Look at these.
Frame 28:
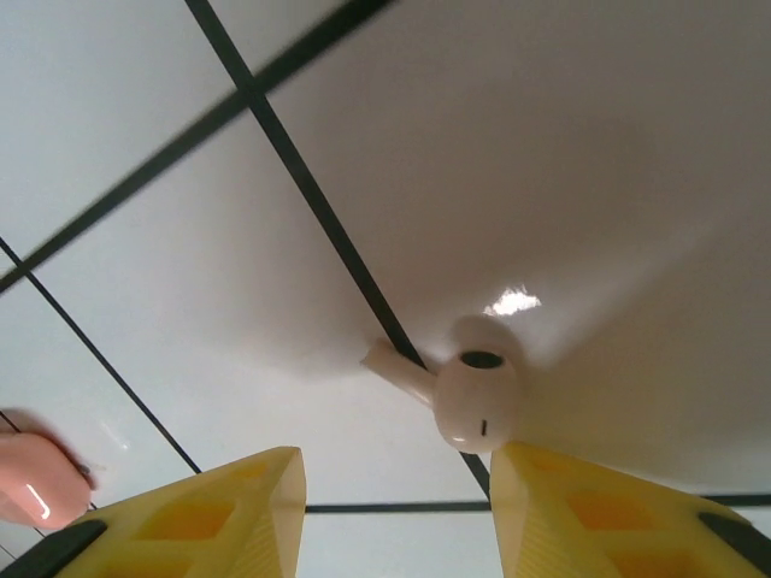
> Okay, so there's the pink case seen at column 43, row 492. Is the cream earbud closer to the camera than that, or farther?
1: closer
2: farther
1
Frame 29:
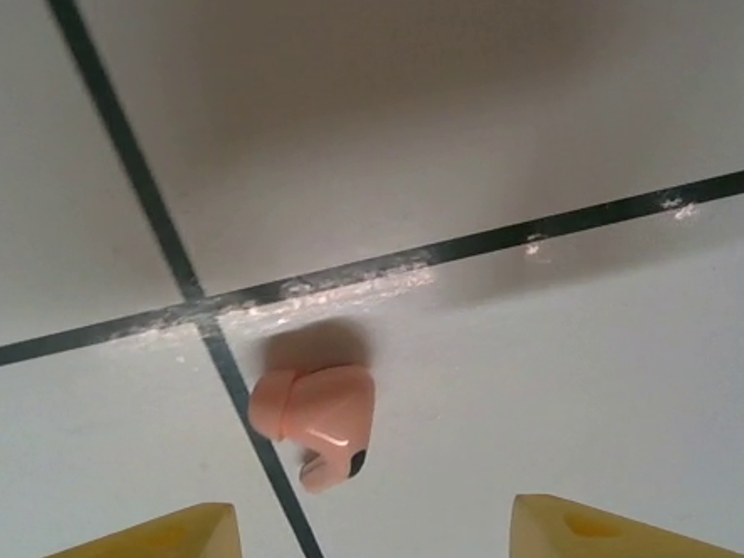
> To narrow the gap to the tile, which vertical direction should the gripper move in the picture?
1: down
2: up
2
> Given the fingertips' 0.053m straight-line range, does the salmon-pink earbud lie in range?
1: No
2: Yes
2
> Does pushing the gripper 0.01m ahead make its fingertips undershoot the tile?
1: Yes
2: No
1
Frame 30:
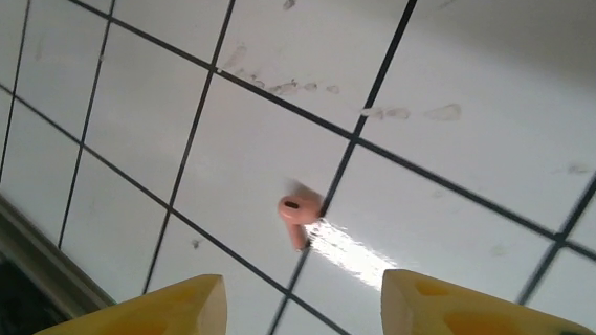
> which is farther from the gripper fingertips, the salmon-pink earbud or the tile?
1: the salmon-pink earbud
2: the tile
2
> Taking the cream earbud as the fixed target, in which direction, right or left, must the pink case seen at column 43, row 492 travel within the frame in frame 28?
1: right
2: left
1
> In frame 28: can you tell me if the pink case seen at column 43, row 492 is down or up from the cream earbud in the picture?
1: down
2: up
1
